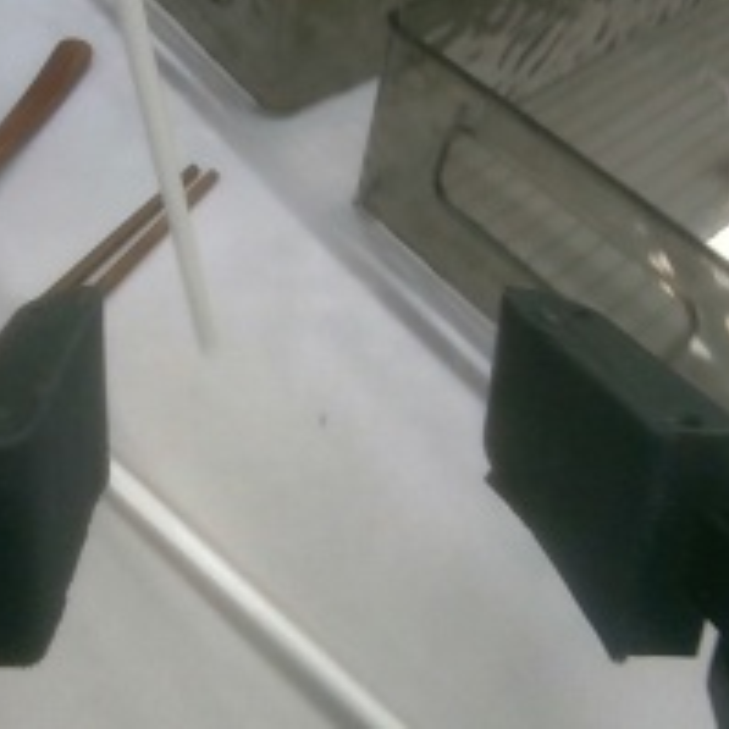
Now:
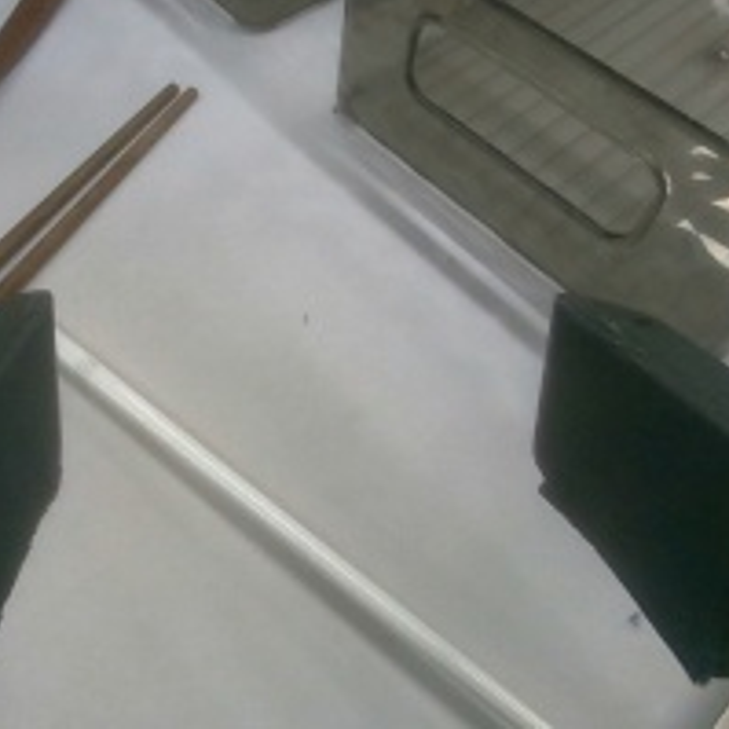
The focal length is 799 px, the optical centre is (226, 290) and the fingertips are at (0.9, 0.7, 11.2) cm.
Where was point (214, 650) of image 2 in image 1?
out of view
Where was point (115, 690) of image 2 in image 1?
out of view
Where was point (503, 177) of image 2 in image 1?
[520, 283]
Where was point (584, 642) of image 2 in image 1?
out of view
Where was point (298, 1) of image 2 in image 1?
[320, 89]
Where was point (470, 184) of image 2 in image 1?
[488, 289]
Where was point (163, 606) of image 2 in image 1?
out of view
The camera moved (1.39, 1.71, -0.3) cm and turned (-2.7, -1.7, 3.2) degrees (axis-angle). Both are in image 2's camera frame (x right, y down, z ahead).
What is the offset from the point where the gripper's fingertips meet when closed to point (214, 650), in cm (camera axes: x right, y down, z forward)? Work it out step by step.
Same point in image 1: out of view, so can't triangulate
Depth by eye ≈ 19.0 cm
Right of the camera = (x - centre x) * depth / focal length = (214 - 226) * 19.0 / 799 = -0.3 cm
Down from the camera = (y - centre y) * depth / focal length = (650 - 290) * 19.0 / 799 = 8.6 cm
From the fingertips = (right, down, depth) - fingertips = (-0.3, 8.6, 19.0) - (0.9, 0.7, 11.2) = (-1.2, 7.9, 7.8) cm
Between the fingers? no
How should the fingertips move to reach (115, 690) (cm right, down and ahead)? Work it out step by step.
Same point in image 1: out of view, so can't triangulate
Depth by eye ≈ 18.6 cm
Right of the camera = (x - centre x) * depth / focal length = (115 - 226) * 18.6 / 799 = -2.6 cm
Down from the camera = (y - centre y) * depth / focal length = (690 - 290) * 18.6 / 799 = 9.3 cm
From the fingertips = (right, down, depth) - fingertips = (-2.6, 9.3, 18.6) - (0.9, 0.7, 11.2) = (-3.5, 8.6, 7.4) cm
Between the fingers? no
